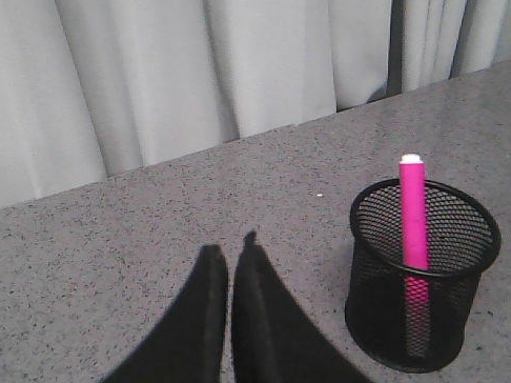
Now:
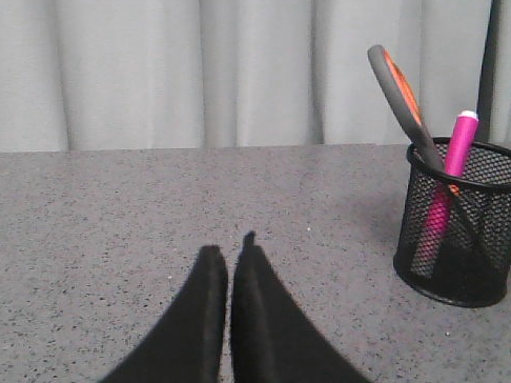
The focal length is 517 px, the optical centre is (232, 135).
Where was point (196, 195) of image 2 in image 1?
[110, 266]
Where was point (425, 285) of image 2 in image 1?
[387, 357]
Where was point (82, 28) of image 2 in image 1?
out of view
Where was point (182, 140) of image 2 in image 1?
[78, 177]
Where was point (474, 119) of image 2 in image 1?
[418, 165]
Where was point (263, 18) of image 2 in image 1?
[145, 23]
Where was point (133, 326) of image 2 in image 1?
out of view
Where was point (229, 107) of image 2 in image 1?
[126, 125]
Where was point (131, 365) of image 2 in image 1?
on the gripper
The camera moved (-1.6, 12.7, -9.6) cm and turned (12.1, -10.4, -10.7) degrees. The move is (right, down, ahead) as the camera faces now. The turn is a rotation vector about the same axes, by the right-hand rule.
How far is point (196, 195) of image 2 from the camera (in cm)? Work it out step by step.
In image 1: (110, 266)
Lens distortion: small
Corrected for the turn = (110, 266) rotated by (-12.1, 10.4, 10.7) degrees = (167, 366)
Shift in y = 366 - 195 = 171 px
Pixels from centre = 366 - 135 = 231 px
Depth = (focal length × move down - pixels from centre × move ahead) / shift = (517 × 12.7 - 231 × (-9.6)) / 171 = (6565.9 - (-2217.6)) / 171 = 8783.5 / 171 = 51.4 cm
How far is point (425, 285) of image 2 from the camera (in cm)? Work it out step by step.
In image 1: (387, 357)
Lens distortion: small
Corrected for the turn = (387, 357) rotated by (-12.1, 10.4, 10.7) degrees = (460, 567)
Shift in y = 567 - 285 = 282 px
Pixels from centre = 567 - 135 = 432 px
Depth = (focal length × move down - pixels from centre × move ahead) / shift = (517 × 12.7 - 432 × (-9.6)) / 282 = (6565.9 - (-4147.2)) / 282 = 10713.1 / 282 = 38.0 cm
